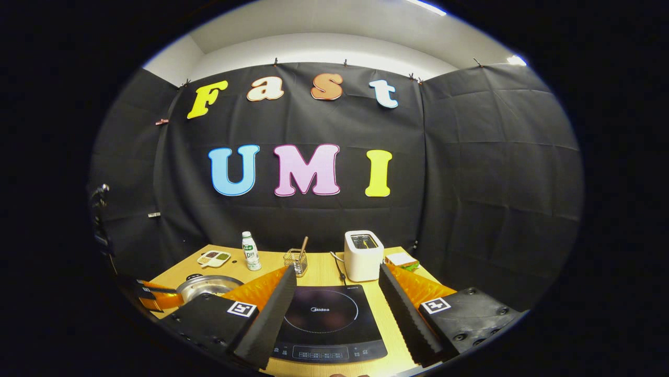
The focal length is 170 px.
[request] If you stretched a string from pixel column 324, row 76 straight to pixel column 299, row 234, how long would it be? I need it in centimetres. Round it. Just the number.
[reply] 122
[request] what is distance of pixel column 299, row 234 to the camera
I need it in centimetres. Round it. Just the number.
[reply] 98
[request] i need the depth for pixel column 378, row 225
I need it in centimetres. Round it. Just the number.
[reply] 106
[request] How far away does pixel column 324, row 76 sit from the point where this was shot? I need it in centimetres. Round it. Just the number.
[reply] 91
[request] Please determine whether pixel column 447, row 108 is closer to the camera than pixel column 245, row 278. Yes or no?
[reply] No
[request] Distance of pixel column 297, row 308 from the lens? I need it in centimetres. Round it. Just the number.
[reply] 36
